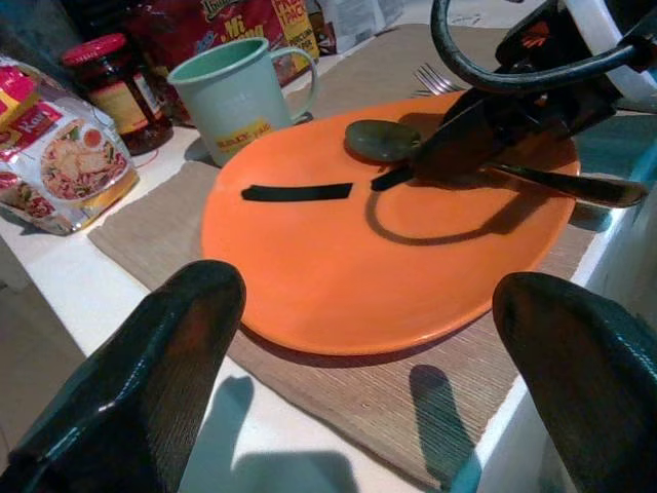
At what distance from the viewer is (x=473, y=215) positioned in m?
0.22

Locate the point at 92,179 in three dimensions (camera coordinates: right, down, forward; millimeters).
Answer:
(-199, -56, 346)

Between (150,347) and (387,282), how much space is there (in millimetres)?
146

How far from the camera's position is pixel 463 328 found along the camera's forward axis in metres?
0.17

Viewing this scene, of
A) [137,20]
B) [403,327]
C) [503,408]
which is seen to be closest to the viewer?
[503,408]

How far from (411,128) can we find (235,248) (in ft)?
0.47

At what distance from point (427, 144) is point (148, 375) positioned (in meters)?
0.20

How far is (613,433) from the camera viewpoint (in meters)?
0.06

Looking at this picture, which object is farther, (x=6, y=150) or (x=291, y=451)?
(x=6, y=150)

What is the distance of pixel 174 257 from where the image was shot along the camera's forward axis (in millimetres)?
273

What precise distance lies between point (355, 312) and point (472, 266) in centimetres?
5.7

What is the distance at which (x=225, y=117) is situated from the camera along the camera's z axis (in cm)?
31.5

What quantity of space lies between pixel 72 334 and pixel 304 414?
0.544ft

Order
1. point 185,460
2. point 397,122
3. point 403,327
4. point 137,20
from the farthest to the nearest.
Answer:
point 137,20 > point 397,122 > point 403,327 > point 185,460

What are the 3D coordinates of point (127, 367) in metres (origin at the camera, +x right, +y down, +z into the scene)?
(-0.030, 0.018, 0.061)

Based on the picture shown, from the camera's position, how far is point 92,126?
1.148ft

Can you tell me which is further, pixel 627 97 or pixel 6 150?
pixel 6 150

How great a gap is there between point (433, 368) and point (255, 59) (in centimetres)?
24.7

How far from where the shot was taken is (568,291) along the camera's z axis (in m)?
0.08

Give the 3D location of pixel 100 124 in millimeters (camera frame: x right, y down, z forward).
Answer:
(-198, -104, 354)

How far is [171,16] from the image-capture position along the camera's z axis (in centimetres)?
37.3

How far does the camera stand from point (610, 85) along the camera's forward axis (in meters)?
0.17

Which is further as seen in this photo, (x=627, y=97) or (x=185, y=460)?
(x=627, y=97)
